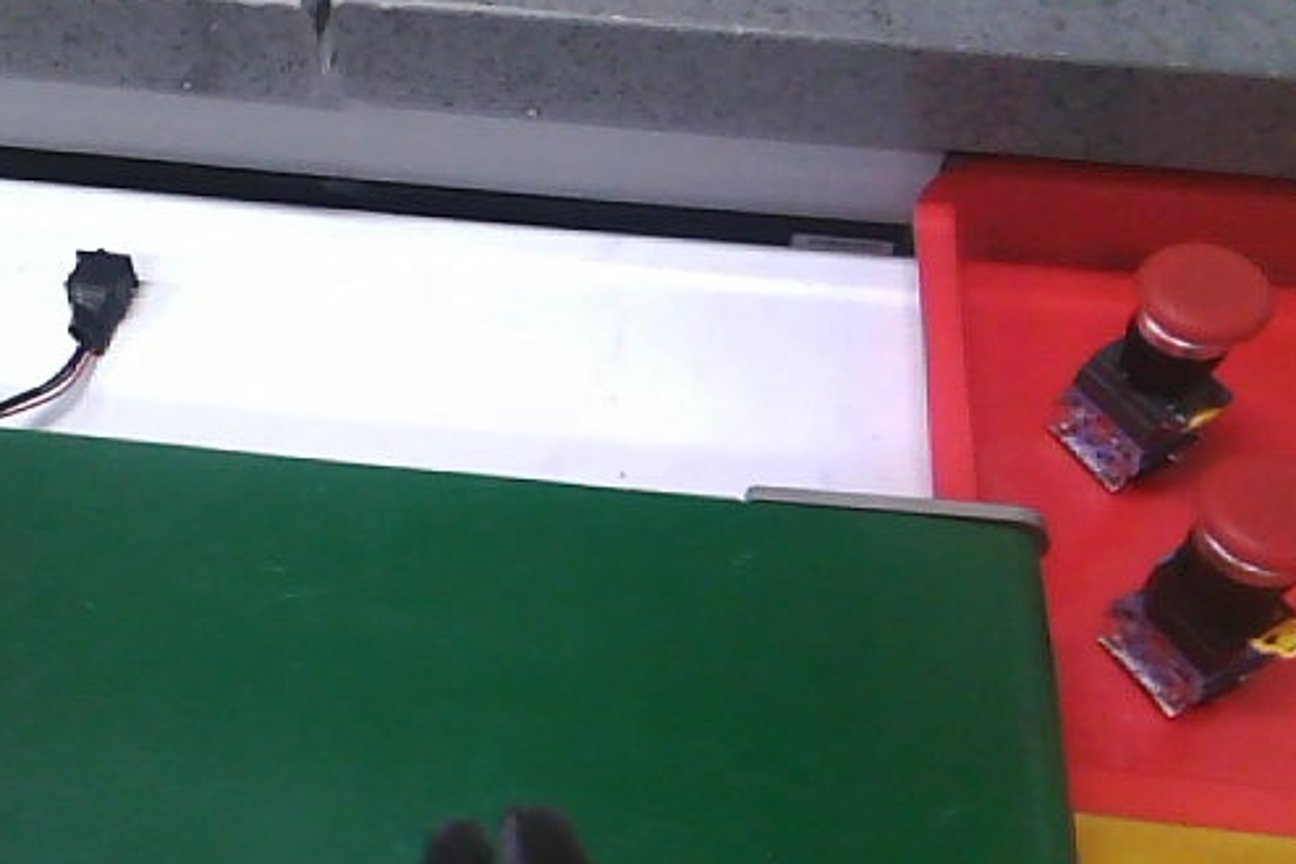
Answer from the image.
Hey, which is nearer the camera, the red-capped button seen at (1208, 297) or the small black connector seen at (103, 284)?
It's the red-capped button.
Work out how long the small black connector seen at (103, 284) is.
I make the small black connector seen at (103, 284) about 36mm.
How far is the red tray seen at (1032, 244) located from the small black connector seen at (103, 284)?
Estimated: 340mm.
